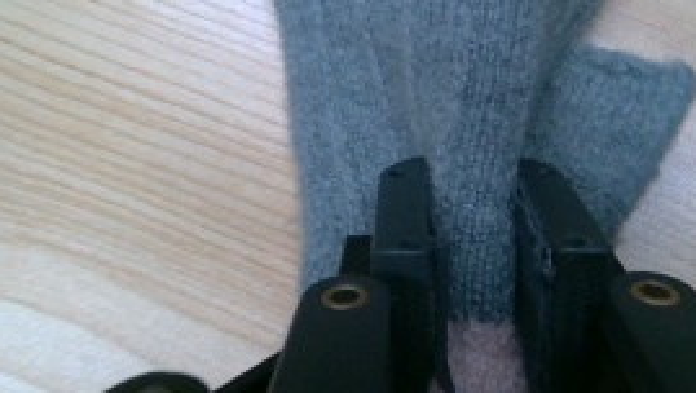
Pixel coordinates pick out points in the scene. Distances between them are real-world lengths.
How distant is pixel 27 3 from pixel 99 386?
94 millimetres

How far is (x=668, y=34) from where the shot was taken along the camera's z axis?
0.12m

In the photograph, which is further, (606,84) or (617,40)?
(617,40)

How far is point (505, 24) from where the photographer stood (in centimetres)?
9.1

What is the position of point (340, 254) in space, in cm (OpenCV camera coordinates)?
(-0.1, 1.0, 9.8)

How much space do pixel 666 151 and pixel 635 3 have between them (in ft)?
0.13

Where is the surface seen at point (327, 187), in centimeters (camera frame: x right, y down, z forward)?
(-0.3, -0.2, 10.0)

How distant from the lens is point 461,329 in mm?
89

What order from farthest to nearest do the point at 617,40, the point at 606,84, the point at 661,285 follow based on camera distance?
the point at 617,40, the point at 606,84, the point at 661,285

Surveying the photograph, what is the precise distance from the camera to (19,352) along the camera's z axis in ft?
0.43

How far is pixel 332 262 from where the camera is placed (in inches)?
3.91

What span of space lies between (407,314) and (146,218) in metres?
0.08

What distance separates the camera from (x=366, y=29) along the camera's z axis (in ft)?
0.34

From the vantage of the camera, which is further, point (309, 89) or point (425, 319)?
point (309, 89)

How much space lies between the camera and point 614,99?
94mm

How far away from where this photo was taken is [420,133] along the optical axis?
0.306ft

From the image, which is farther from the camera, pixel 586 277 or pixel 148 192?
pixel 148 192

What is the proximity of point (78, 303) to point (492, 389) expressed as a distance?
91mm

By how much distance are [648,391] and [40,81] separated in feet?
0.47

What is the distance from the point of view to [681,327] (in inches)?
2.34

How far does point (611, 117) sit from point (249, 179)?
0.08m

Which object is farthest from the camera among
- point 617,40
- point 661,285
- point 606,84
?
point 617,40

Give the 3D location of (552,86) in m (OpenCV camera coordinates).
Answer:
(0.037, -0.020, 0.097)
